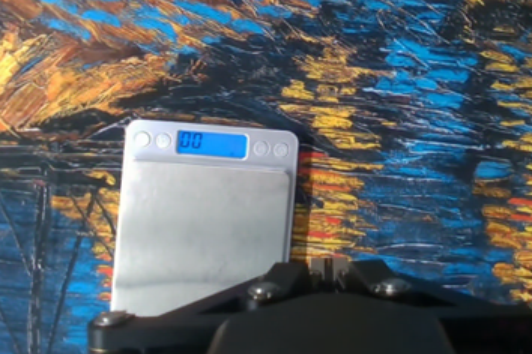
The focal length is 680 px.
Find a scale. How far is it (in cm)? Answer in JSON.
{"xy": [205, 224], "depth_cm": 40.8}
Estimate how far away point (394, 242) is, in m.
0.421
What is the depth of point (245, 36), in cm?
42.5
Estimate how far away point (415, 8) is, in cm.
42.5
